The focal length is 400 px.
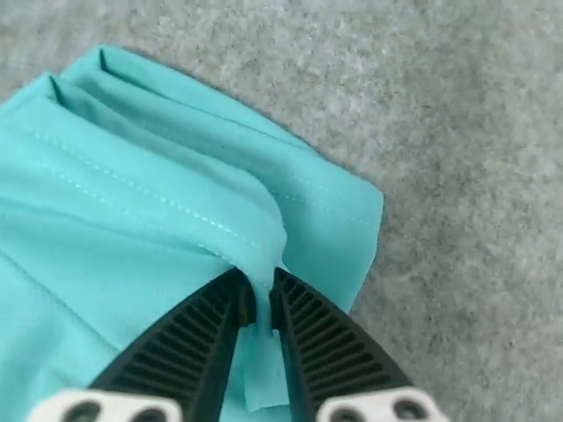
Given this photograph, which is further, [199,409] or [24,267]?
[24,267]

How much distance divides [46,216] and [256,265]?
66 mm

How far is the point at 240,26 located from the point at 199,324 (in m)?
0.10

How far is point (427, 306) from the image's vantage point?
0.523 feet

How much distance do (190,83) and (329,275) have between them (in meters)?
0.08

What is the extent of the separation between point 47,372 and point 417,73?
0.547ft

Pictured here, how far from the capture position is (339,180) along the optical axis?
138mm

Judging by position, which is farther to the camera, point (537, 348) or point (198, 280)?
point (537, 348)

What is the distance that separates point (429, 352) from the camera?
160 mm

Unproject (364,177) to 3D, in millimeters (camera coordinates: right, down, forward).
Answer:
(29, -13, 152)

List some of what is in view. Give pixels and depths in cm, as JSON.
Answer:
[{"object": "teal shirt", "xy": [133, 221], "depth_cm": 12.4}]

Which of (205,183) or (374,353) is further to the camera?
(205,183)

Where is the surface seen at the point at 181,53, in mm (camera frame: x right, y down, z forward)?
(-37, -54, 137)

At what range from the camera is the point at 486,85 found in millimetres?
162

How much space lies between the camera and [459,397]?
16.4 centimetres

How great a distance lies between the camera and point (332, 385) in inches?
3.28

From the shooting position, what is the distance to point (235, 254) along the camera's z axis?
0.410ft

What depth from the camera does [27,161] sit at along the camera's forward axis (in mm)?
117
